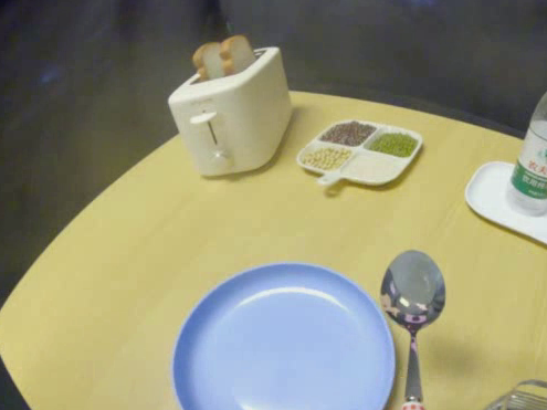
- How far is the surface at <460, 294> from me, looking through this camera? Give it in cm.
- 31.1 centimeters
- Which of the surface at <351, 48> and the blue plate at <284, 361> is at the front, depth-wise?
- the blue plate at <284, 361>
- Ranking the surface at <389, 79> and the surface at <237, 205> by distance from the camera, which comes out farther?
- the surface at <389, 79>
